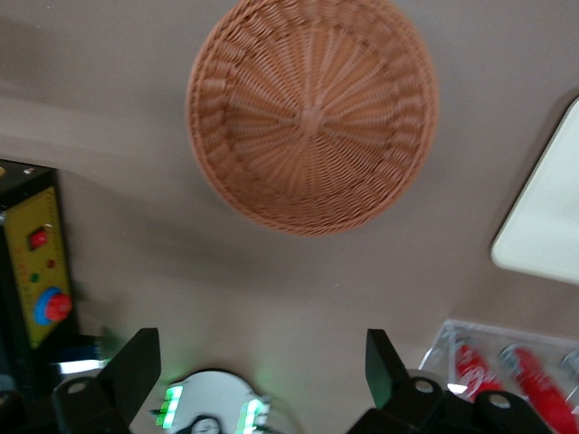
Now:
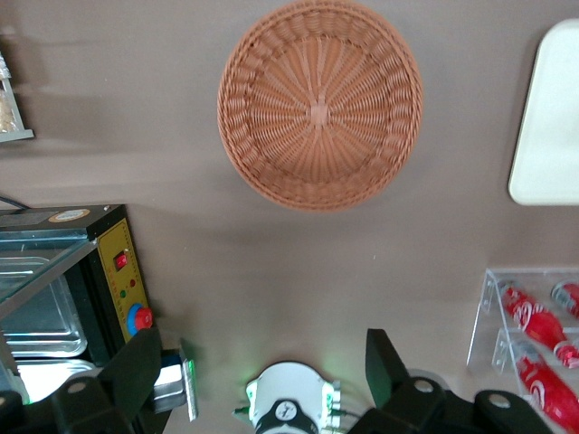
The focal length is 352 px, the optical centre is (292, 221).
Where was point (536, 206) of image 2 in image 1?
[514, 269]
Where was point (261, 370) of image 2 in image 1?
[188, 373]
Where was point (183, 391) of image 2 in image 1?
hidden
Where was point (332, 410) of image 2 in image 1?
[257, 426]
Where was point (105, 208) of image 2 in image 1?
[27, 171]
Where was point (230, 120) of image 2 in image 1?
[202, 104]
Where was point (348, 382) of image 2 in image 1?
[279, 399]
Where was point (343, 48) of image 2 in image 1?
[357, 49]
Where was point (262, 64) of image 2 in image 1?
[256, 44]
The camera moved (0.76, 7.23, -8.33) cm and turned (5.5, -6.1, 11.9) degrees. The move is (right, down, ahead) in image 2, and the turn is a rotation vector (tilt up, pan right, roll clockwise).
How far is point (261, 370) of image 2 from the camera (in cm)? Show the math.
Match in image 1: (188, 373)
Lens distortion: small
Without the rotation = (188, 373) rotated by (-5.5, 6.1, -11.9) degrees = (261, 426)
Shift in y = 426 - 370 = 56 px
Pixels from centre = 426 - 221 = 205 px
Depth = (focal length · move down - pixels from centre · move ahead) / shift = (352 · 7.23 - 205 · (-8.33)) / 56 = (2544.96 - (-1707.65)) / 56 = 4252.61 / 56 = 75.9 cm
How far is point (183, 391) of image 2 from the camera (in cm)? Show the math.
Match in image 1: hidden, so can't triangulate
Estimated depth ≈ 70.3 cm
